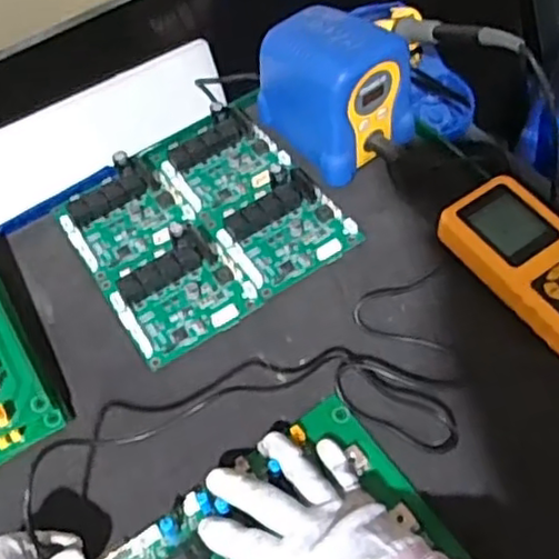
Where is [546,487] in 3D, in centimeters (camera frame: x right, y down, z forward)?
(16.3, 12.6, 45.2)

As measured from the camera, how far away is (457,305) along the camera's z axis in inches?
20.24

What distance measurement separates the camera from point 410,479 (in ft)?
1.50

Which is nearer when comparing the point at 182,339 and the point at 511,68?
the point at 182,339

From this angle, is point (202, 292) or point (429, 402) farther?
point (202, 292)

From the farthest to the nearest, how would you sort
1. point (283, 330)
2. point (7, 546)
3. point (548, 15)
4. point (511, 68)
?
point (511, 68), point (548, 15), point (283, 330), point (7, 546)

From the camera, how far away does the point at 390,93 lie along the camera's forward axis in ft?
1.80

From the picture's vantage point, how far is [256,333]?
20.43 inches

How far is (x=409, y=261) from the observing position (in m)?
0.54

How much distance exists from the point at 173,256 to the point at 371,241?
15.2 cm

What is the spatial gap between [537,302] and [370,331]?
0.372ft

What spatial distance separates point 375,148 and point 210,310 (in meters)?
0.19

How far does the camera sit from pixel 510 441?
0.46m

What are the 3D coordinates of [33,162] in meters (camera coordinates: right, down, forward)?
(-0.293, -0.139, 0.846)

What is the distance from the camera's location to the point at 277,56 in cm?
56.3

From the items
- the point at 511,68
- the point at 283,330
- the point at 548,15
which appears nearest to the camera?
the point at 283,330

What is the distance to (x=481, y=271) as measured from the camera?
0.51 meters

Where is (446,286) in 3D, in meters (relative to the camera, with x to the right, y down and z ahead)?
(0.120, 0.004, 0.524)

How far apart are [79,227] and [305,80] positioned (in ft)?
0.70

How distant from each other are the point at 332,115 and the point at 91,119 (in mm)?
443

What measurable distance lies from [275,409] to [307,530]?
0.10 metres

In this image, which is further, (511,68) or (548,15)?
(511,68)

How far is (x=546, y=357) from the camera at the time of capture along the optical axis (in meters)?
0.49
